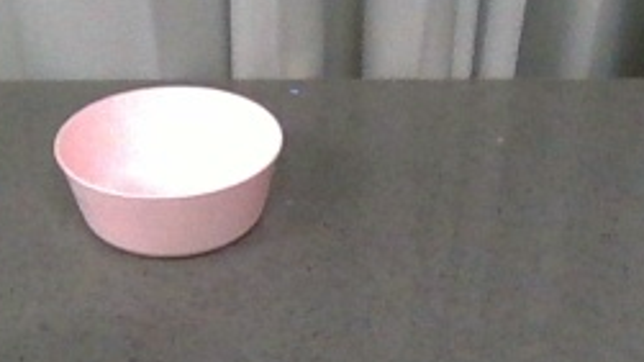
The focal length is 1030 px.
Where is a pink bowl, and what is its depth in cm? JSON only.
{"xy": [168, 165], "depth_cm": 59.6}
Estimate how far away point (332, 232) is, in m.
0.554
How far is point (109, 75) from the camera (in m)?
0.721
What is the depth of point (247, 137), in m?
0.574
